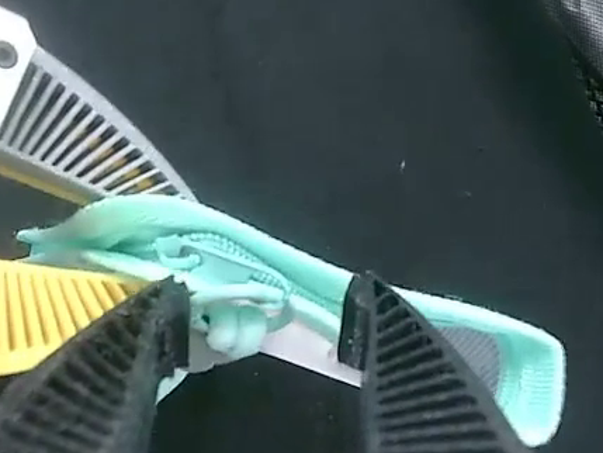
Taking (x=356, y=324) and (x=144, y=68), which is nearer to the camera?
(x=356, y=324)

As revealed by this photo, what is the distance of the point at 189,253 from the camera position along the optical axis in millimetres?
156

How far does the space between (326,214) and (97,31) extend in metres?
0.175

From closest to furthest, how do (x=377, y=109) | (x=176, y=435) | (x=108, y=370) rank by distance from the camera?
(x=108, y=370) → (x=176, y=435) → (x=377, y=109)

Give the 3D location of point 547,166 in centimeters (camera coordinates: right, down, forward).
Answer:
(17.5, -4.3, 47.6)

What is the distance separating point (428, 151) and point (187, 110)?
0.166 metres

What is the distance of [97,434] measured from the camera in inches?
3.47

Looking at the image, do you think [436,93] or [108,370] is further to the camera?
[436,93]

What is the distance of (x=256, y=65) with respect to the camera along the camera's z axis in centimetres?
40.3

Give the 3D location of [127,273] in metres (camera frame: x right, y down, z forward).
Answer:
(-0.040, 0.011, 0.146)

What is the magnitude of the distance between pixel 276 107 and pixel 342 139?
0.157ft

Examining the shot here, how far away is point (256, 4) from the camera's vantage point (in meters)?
0.416

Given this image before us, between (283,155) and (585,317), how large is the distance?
232 millimetres

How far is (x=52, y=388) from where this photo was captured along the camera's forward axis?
0.314 ft

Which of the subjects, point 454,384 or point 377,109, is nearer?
point 454,384

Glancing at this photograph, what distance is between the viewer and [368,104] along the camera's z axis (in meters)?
0.429

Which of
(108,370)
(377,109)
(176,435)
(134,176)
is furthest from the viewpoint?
(377,109)

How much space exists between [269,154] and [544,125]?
8.75 inches

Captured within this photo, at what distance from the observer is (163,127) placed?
364 millimetres

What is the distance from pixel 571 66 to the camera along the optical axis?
0.517 metres

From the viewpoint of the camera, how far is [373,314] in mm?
127

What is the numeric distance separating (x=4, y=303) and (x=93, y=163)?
1.47 inches

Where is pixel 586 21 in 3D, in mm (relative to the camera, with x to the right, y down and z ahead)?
(287, -207, 673)
